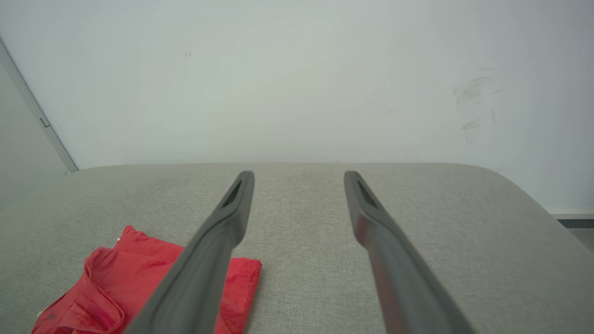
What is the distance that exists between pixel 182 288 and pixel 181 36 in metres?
0.711

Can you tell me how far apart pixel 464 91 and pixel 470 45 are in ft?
0.346

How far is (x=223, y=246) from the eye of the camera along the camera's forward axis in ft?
0.241

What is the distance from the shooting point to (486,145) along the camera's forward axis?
2.021 feet

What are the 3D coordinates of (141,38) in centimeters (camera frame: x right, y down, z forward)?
(-42.8, -35.1, 61.2)

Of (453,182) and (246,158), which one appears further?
(246,158)

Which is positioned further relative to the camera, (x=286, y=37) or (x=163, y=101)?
(x=163, y=101)

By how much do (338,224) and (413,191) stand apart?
0.526 feet

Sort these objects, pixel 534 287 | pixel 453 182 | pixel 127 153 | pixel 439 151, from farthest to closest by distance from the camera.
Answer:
pixel 127 153
pixel 439 151
pixel 453 182
pixel 534 287

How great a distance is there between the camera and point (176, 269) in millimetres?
62

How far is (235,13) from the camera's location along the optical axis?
551mm

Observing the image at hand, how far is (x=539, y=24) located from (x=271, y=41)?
61.7 centimetres

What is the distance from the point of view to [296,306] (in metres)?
0.237

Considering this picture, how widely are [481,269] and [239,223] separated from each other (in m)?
0.311

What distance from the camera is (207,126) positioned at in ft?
2.343

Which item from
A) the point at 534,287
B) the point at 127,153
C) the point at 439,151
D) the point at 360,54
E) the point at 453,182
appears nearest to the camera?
the point at 534,287

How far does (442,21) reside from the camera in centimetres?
49.9

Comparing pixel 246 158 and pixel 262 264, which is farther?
pixel 246 158

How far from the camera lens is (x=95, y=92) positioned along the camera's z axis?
0.718 m

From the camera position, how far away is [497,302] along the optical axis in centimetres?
22.3

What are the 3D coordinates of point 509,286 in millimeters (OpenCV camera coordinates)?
(235, 134, 237)

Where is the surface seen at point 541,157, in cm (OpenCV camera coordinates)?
(69.4, -1.9, 60.7)

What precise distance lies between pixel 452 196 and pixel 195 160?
2.427 feet
